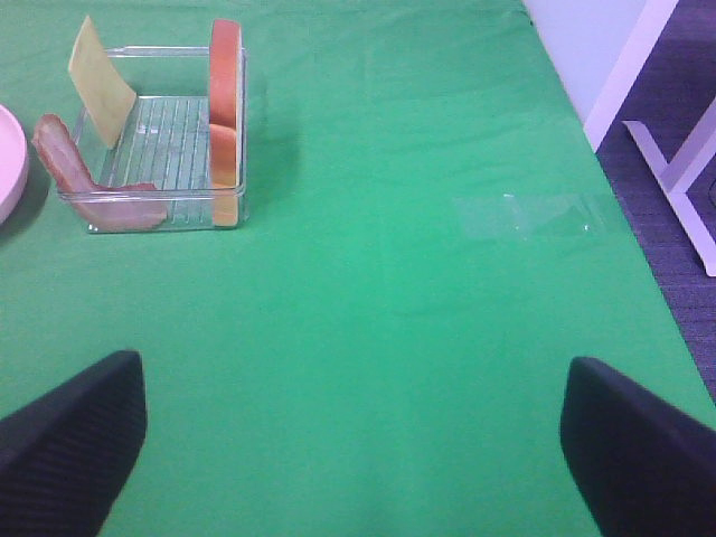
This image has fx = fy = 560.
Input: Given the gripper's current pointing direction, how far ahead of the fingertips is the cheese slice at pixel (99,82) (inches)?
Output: About 15.4 in.
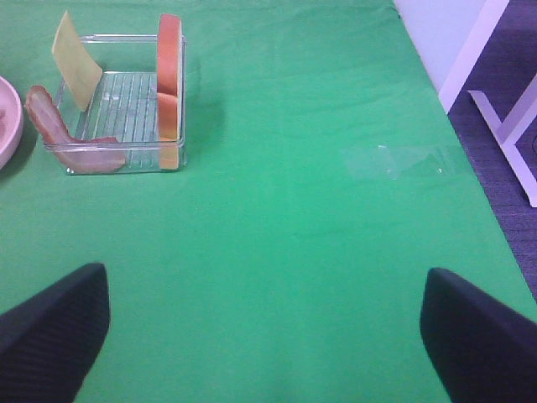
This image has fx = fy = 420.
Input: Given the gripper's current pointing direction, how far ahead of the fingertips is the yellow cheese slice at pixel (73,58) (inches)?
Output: About 15.4 in.
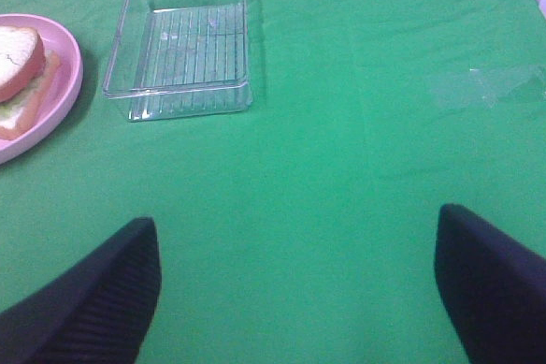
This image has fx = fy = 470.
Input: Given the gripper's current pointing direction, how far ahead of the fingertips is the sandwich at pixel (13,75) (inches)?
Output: About 12.8 in.
